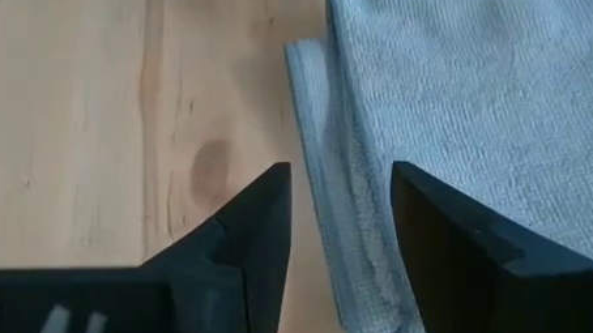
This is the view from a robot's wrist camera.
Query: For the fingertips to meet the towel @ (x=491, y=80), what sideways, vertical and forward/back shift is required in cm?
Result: Right 7.3 cm, then up 0.0 cm, then forward 8.7 cm.
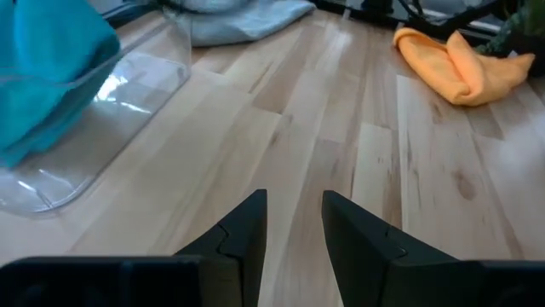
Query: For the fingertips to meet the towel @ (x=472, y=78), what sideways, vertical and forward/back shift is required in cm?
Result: Right 26.1 cm, then up 2.9 cm, then forward 29.5 cm.
